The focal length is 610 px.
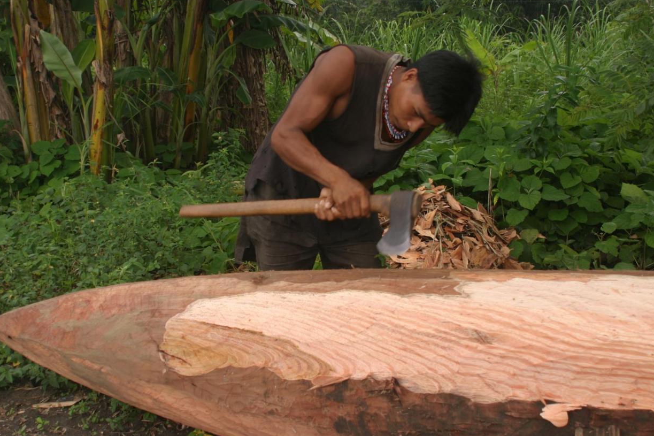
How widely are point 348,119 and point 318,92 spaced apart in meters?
0.18

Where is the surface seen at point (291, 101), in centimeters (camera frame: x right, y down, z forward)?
(-12, -40, 209)

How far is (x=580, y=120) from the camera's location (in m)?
3.87

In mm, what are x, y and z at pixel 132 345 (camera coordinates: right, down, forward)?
(-652, 429, 2049)

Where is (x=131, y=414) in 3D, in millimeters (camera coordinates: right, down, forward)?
(-828, 833, 2582)

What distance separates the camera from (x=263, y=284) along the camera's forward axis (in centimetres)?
204

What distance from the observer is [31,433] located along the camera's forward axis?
2499 millimetres

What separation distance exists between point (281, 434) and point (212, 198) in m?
2.19

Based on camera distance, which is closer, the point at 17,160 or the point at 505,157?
the point at 505,157

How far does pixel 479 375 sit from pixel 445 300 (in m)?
0.25

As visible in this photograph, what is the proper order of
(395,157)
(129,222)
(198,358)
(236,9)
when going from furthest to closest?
(236,9), (129,222), (395,157), (198,358)

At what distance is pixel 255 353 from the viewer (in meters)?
1.83

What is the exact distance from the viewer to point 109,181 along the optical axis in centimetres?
440

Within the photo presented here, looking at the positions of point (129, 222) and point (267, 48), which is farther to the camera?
point (267, 48)

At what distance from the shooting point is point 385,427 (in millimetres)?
1676

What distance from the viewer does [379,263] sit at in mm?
2672

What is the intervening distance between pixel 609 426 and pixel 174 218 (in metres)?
2.61

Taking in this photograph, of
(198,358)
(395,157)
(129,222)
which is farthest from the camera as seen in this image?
(129,222)

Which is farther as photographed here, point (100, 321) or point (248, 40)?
point (248, 40)

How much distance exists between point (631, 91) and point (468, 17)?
2.94 feet

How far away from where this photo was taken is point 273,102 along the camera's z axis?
6.24 meters

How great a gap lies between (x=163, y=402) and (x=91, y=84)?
11.0 ft

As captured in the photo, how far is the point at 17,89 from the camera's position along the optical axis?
4.45 meters
